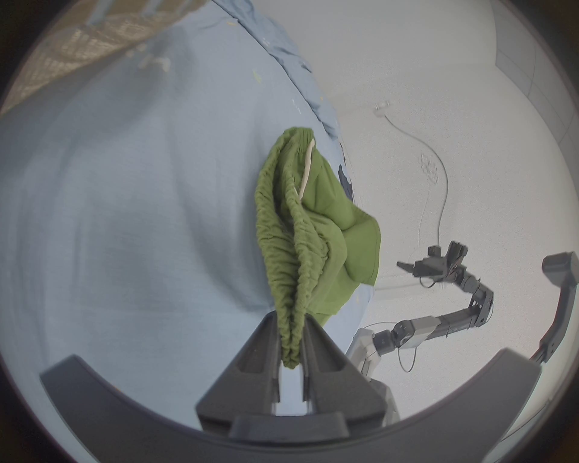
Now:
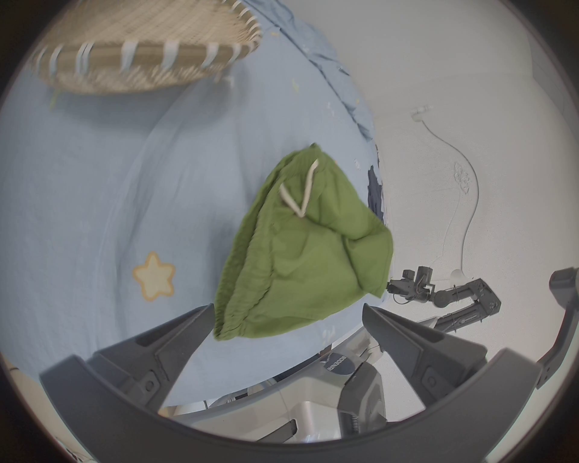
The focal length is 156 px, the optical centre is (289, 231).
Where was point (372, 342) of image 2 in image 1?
[370, 349]
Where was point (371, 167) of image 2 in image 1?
[339, 167]
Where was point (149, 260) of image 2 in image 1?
moved
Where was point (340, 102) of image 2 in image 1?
[304, 100]
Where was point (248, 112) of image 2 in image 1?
[192, 105]
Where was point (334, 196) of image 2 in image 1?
moved
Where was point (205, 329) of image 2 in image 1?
on the gripper
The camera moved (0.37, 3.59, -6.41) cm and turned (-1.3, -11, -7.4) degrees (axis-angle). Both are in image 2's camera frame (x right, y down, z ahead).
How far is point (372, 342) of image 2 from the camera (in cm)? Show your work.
Same point in image 1: (370, 349)
Lens distortion: too large to triangulate
Depth ≈ 42.4 cm
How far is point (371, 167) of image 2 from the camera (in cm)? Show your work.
Same point in image 1: (339, 167)
Lens distortion: too large to triangulate
Depth ≈ 76.8 cm
